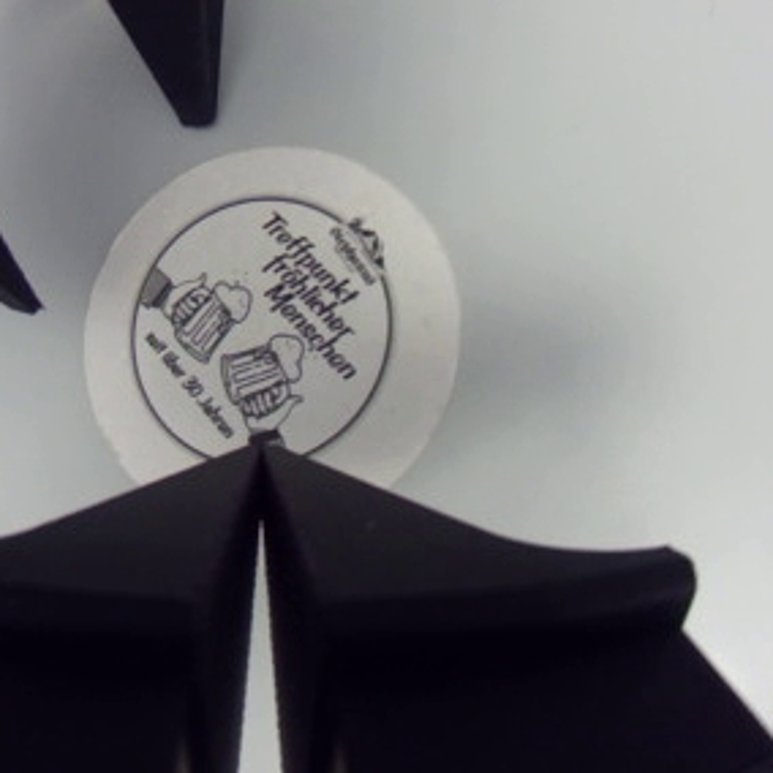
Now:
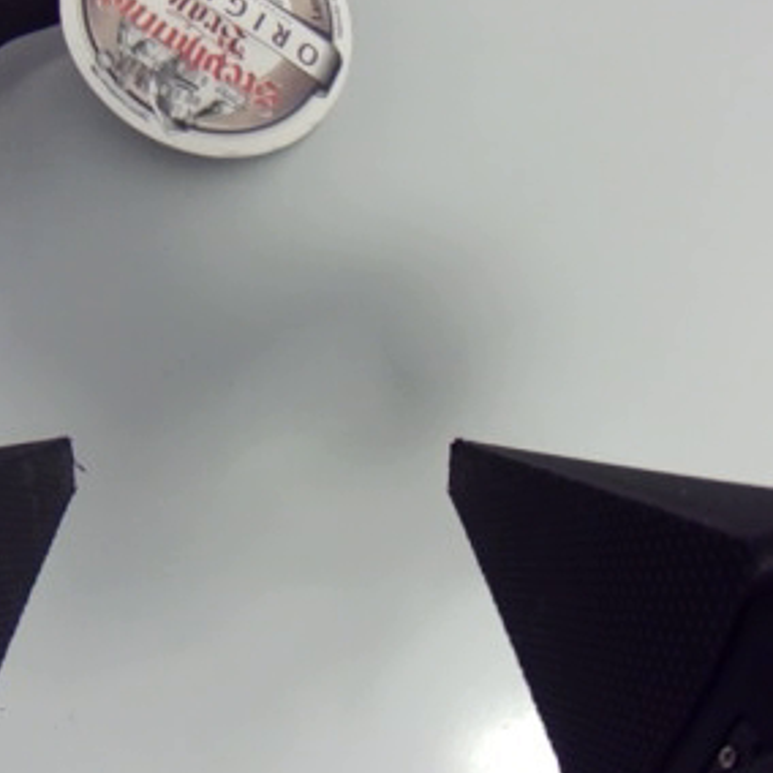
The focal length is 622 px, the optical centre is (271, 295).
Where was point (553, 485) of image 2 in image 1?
on the gripper
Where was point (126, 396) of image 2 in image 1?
hidden
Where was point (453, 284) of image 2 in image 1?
hidden
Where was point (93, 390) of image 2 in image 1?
hidden
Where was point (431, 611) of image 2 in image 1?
out of view
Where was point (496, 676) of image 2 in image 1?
out of view
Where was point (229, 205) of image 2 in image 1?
hidden
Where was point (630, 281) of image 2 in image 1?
hidden
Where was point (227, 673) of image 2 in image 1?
out of view
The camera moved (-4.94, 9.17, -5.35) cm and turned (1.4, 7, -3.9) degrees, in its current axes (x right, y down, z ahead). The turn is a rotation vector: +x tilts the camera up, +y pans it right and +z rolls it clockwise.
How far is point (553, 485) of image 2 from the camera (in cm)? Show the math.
In image 1: it moves with the camera, so can't triangulate
Depth: about 7.5 cm
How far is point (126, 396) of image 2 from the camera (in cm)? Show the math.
In image 1: hidden, so can't triangulate
Depth: about 19.0 cm
